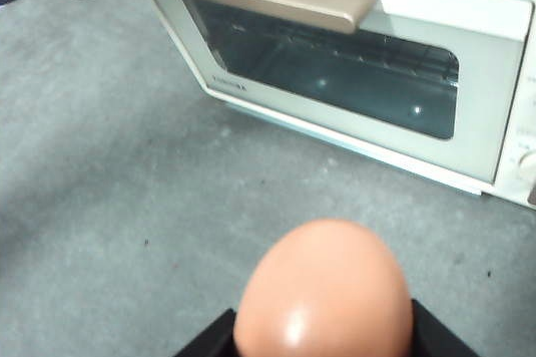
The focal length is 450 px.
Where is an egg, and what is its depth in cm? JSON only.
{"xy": [324, 324], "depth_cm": 8.8}
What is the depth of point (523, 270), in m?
0.344
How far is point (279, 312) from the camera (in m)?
0.091
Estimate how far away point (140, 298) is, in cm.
39.9
